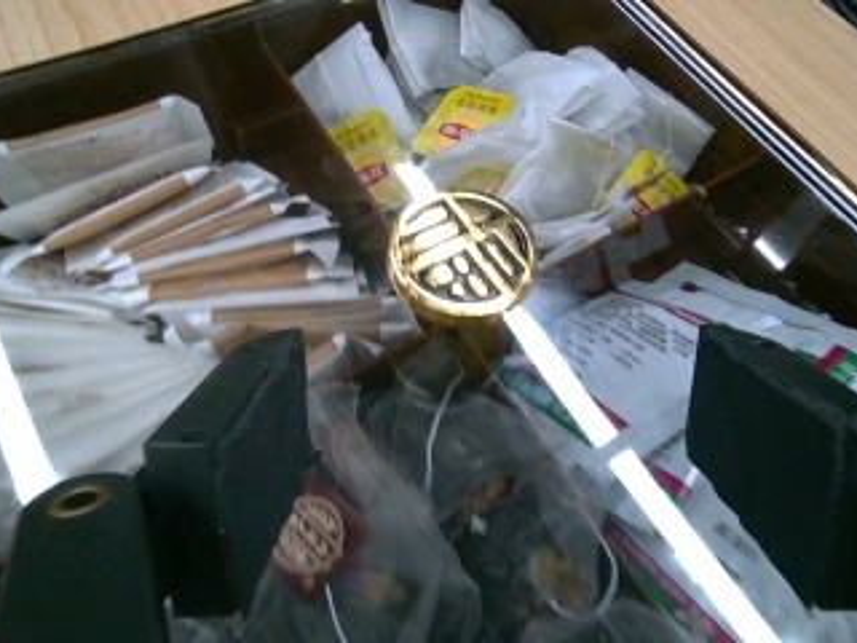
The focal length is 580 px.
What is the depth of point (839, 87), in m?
0.294
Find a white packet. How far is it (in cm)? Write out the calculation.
Pixel: (22, 167)
Endpoints: (78, 123), (91, 175)
Span in pixels = sqrt((91 - 78)^2 + (175 - 123)^2) = 54 px
Physical span: about 1.5 cm
Distance from the camera = focal length * physical span / span in pixels = 580 * 1.5 / 54 = 16.1 cm
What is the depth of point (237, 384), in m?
0.079
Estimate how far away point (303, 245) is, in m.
0.170
